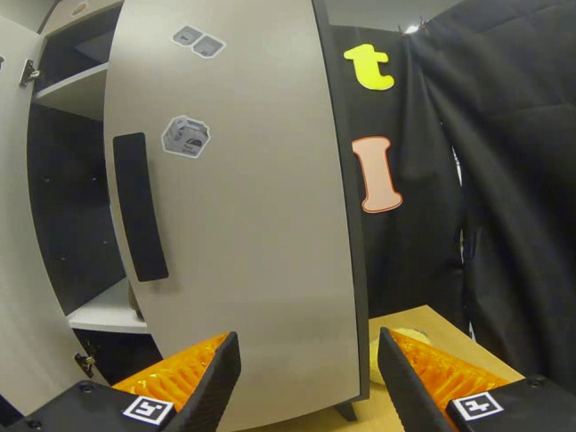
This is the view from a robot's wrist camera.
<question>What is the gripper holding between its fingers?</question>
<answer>Nothing</answer>
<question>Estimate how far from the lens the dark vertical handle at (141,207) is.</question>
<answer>Approximately 9.7 inches.</answer>
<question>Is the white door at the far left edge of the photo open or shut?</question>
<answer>Open</answer>
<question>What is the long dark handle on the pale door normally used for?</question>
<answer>Pulling the door open</answer>
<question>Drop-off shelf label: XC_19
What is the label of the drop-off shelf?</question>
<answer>The drop-off shelf's label is XC_19.</answer>
